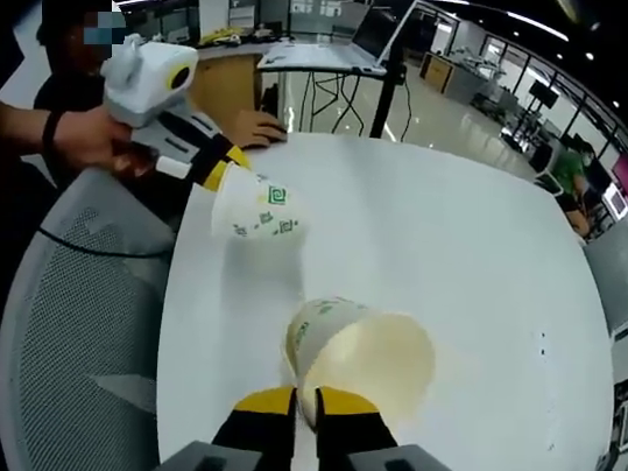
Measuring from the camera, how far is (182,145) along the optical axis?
0.19m

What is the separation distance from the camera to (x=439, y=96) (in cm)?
328.9

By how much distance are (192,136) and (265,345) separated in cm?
22.8

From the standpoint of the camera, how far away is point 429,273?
1.042 feet

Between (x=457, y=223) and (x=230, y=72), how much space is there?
1655 mm

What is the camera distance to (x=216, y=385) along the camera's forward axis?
203 mm

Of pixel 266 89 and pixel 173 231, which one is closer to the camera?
pixel 173 231

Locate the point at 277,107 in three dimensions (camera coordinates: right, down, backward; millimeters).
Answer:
(-254, -953, -1616)

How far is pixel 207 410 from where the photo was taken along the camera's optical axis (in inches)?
7.26

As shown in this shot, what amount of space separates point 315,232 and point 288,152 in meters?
0.20

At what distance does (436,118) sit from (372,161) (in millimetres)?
2836

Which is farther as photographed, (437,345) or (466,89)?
(466,89)

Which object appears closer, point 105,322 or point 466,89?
point 105,322

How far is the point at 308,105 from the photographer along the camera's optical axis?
2206 mm

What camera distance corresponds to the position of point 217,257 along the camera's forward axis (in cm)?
29.5

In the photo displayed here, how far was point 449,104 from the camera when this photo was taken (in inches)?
122.60

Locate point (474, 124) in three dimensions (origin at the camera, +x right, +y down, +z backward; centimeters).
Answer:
(241.4, -176.8, -282.5)

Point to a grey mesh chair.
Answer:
(82,320)
